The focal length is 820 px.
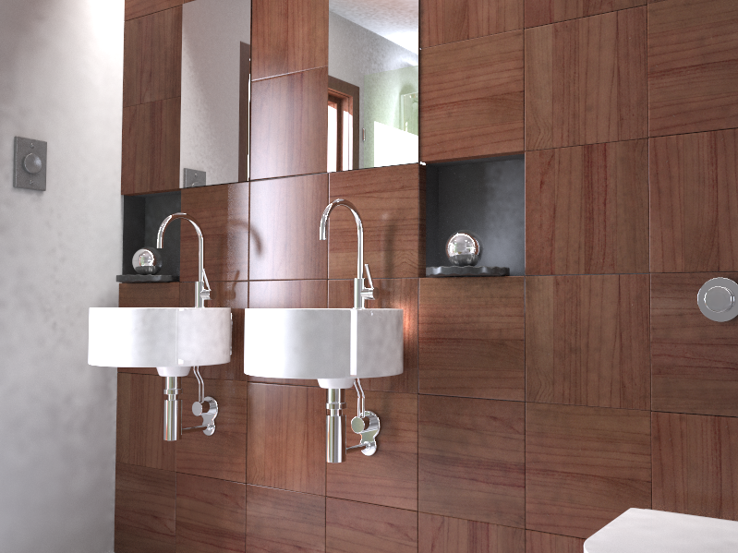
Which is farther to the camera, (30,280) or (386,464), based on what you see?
(30,280)

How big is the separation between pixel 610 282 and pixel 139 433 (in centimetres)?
175

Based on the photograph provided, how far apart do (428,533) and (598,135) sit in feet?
3.71

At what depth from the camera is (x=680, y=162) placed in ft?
6.06

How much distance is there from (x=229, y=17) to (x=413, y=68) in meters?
0.76

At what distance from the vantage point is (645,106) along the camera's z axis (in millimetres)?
1902

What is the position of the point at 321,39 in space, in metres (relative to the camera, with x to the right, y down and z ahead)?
(-0.14, -0.72, 2.47)

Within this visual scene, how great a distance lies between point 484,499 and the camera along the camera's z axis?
2109 millimetres

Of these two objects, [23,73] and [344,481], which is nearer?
[344,481]

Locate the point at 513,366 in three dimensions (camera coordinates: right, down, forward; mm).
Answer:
(367, 228, 2074)

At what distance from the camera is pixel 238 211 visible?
8.68 feet

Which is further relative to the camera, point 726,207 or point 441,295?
point 441,295

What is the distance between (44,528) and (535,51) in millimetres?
2136

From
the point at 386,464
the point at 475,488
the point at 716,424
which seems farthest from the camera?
the point at 386,464

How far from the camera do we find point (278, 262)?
8.34 feet

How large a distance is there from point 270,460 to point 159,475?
509 millimetres

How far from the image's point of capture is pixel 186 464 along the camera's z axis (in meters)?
2.74

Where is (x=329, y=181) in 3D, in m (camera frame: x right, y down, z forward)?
(-0.12, -0.28, 2.44)

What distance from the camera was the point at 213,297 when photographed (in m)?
2.64

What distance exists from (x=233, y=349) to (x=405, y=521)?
795mm

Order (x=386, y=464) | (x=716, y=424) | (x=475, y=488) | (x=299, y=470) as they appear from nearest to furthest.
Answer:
(x=716, y=424) < (x=475, y=488) < (x=386, y=464) < (x=299, y=470)

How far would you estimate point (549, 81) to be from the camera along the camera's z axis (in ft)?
6.70

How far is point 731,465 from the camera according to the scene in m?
1.76
